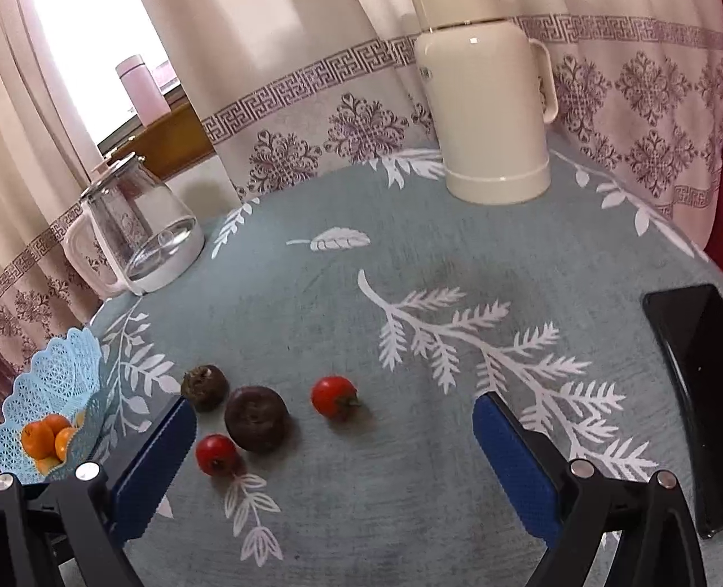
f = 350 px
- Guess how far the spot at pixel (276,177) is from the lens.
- Around 57.0 centimeters.
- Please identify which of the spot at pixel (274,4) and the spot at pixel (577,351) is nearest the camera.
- The spot at pixel (577,351).
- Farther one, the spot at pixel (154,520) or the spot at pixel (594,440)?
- The spot at pixel (154,520).
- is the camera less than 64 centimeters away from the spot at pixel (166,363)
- Yes.
